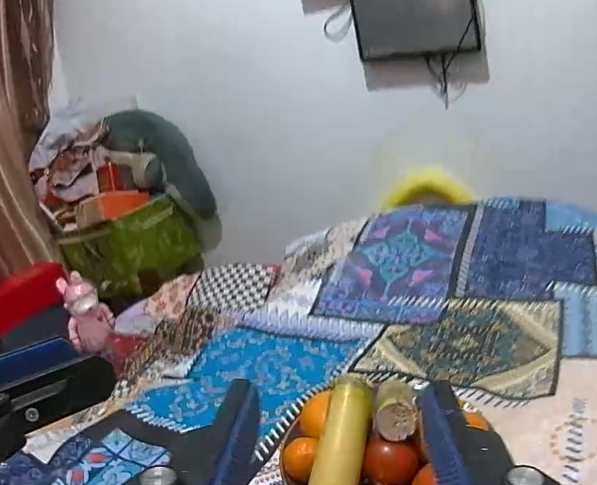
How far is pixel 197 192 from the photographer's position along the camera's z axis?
1770 millimetres

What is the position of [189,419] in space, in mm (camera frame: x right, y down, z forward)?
(-124, 191, 457)

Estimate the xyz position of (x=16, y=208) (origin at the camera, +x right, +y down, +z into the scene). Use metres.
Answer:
(-1.163, -0.165, 1.583)

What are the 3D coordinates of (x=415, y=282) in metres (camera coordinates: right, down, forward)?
(0.173, 0.059, 0.649)

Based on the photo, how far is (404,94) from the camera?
4.668ft

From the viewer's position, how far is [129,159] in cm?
170.2

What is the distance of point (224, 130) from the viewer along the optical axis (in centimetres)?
174.5

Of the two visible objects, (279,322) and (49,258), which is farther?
(49,258)

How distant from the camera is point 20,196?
160.7 centimetres

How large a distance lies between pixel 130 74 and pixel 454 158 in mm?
1424

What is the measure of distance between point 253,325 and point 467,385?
35.2 cm

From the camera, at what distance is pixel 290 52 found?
5.010ft

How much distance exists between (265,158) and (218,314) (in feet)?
2.670

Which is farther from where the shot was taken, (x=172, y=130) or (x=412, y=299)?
(x=172, y=130)

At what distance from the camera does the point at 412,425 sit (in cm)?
31.3

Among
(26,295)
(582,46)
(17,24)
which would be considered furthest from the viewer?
(17,24)

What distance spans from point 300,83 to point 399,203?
0.562m

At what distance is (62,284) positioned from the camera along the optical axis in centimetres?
105.6

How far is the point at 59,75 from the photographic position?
198.0cm

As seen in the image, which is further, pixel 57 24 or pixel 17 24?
pixel 57 24

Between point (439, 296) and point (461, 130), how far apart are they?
96.4cm

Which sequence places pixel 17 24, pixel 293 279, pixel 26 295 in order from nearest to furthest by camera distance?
pixel 293 279
pixel 26 295
pixel 17 24

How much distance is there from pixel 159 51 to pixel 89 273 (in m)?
0.961
